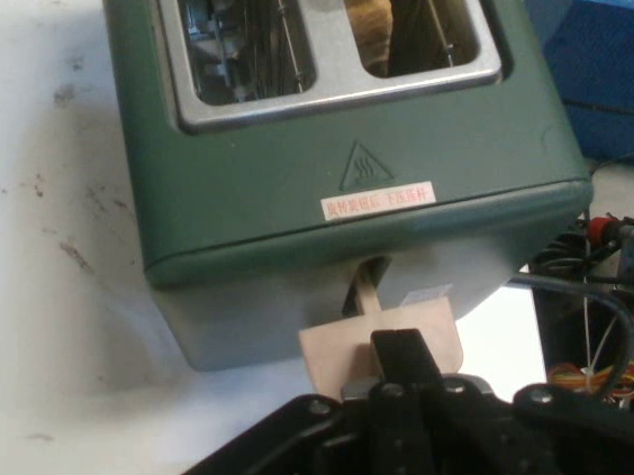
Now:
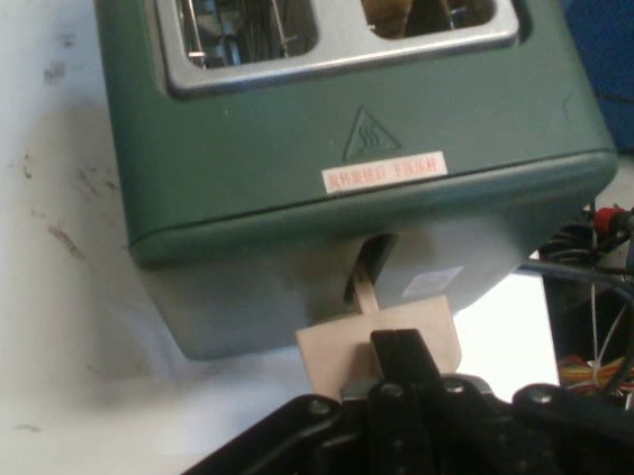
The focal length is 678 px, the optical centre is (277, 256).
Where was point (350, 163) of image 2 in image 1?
[346, 192]
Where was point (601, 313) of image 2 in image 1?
[594, 322]
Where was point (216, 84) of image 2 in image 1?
[223, 120]
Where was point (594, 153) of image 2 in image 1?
[569, 182]
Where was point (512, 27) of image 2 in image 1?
[494, 66]
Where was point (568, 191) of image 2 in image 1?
[547, 216]
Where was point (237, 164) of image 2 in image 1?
[243, 194]
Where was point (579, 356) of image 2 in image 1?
[572, 363]
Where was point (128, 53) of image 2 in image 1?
[142, 91]
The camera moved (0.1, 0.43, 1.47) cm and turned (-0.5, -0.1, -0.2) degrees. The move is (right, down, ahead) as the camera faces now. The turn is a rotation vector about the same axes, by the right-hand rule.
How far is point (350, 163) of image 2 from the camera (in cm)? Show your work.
Same point in image 1: (346, 192)
Lens distortion: small
Corrected for the turn = (346, 192) rotated by (0.5, 0.1, 0.2) degrees = (347, 186)
Shift in y = 186 - 163 = 23 px
Pixels from centre = 186 - 256 = -70 px
Depth = (focal length × move down - pixels from centre × move ahead) / shift = (678 × 0.43 - (-70) × 1.47) / 23 = (291.54 - (-102.9)) / 23 = 394.44 / 23 = 17.1 cm
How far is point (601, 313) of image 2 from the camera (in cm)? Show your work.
Same point in image 1: (594, 322)
Lens distortion: small
Corrected for the turn = (594, 322) rotated by (0.5, 0.1, 0.2) degrees = (595, 317)
Shift in x = 595 - 601 = -6 px, too small to triangulate
Estimated depth ≈ 60.4 cm
